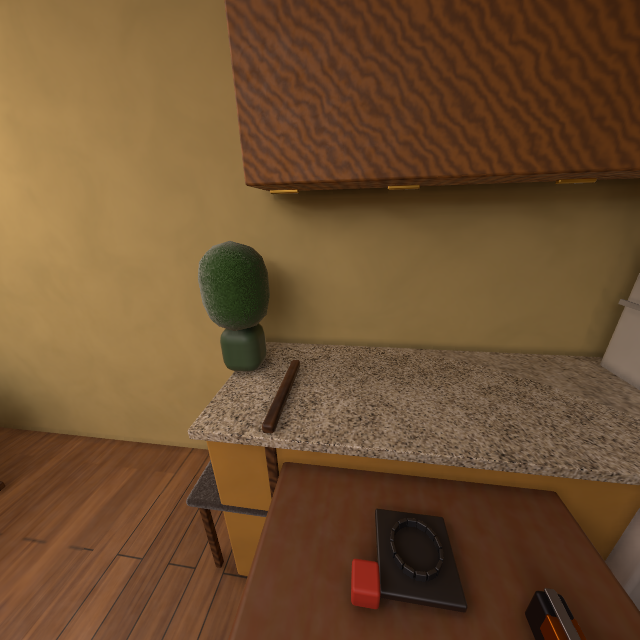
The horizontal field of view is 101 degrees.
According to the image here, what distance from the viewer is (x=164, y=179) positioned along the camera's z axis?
1240 millimetres

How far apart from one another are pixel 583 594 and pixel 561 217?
1203mm

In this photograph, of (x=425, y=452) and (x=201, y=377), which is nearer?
(x=425, y=452)

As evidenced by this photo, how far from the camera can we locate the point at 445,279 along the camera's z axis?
1.23m

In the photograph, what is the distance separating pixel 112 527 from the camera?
56.28 inches

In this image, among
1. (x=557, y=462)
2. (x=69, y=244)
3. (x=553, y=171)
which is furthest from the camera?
(x=69, y=244)

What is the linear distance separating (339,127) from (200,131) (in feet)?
2.26

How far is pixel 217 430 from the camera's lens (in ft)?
2.84

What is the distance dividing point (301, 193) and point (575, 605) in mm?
1463

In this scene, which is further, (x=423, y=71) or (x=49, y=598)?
(x=49, y=598)

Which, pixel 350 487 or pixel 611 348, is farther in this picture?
pixel 611 348

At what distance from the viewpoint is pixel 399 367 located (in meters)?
1.19

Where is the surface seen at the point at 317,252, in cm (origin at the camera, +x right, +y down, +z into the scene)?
(-1.2, -32.4, 126.6)

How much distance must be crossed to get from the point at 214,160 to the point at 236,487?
136.3cm

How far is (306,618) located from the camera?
1.801 ft

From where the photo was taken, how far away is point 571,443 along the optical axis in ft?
2.58

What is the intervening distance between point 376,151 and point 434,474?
104.1cm

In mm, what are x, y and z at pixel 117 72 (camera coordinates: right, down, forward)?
(-849, -1038, 1106)

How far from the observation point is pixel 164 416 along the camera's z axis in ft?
6.01

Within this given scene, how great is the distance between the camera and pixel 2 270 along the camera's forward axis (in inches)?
61.67

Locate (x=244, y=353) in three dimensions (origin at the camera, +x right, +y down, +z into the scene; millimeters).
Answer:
(-325, 144, 1135)

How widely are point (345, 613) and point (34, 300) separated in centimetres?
221.8

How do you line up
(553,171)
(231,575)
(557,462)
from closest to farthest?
(557,462)
(553,171)
(231,575)
